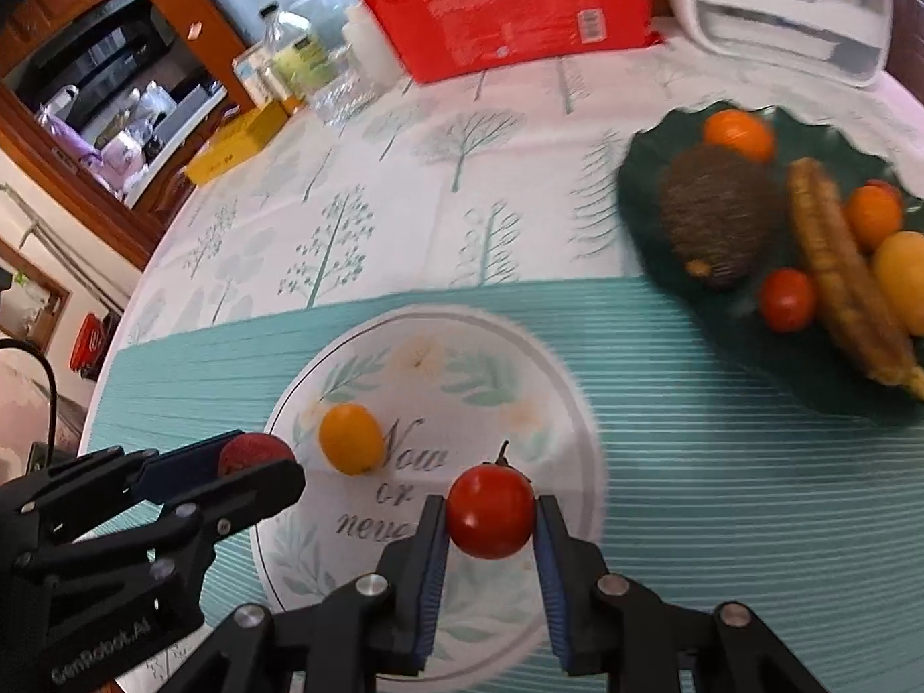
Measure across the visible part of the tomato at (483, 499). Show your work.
True span ≈ 2.8 cm
Edge pixels: (466, 470), (516, 552)
Apparent span = √((516 − 466)² + (552 − 470)²) = 96 px
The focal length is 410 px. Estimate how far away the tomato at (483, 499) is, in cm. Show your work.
Depth = focal length × true span ÷ apparent span = 410 × 2.8 ÷ 96 = 12.0 cm
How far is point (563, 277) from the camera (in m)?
0.211
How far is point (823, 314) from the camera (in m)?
0.139
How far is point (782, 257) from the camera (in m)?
0.156
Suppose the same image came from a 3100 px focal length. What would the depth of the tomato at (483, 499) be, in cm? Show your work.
Depth = focal length × true span ÷ apparent span = 3100 × 2.8 ÷ 96 = 90.4 cm
